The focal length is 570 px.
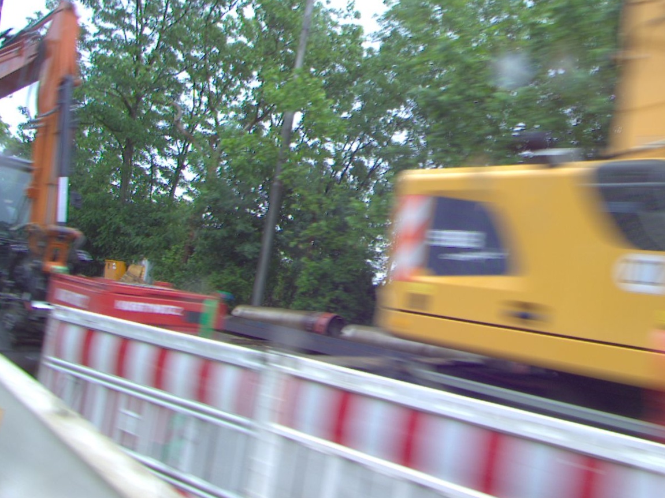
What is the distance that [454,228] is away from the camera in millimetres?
3633

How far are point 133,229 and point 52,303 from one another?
17541 mm

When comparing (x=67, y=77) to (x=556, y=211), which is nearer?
(x=556, y=211)

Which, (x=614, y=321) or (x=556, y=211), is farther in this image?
(x=556, y=211)

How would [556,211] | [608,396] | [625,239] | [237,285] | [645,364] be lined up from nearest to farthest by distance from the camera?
[645,364], [625,239], [556,211], [608,396], [237,285]

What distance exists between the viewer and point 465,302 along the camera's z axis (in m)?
3.36

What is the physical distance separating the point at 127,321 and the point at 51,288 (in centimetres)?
200

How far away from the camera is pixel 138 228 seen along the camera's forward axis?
22233 mm

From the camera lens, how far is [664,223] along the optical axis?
2662mm

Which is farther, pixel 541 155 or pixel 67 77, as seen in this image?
pixel 67 77

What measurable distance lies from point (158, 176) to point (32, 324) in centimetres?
2613

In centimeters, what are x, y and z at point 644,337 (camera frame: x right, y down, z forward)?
(151, 41, 256)

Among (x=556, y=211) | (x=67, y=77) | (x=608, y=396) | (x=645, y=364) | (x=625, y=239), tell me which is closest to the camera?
(x=645, y=364)

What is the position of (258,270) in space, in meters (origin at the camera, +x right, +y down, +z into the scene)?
(-2.19, 0.67, 17.90)

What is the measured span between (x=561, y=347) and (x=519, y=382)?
1.01 metres

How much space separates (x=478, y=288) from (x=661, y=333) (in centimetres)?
107

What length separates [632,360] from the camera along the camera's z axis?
2.57 metres

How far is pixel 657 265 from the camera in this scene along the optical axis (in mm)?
2545

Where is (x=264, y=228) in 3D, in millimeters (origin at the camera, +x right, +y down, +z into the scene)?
(-2135, -619, 19014)

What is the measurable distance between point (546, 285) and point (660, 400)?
942 millimetres

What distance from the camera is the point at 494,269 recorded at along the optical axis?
324cm

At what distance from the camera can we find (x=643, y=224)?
280 cm

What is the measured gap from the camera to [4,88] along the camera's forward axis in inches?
298
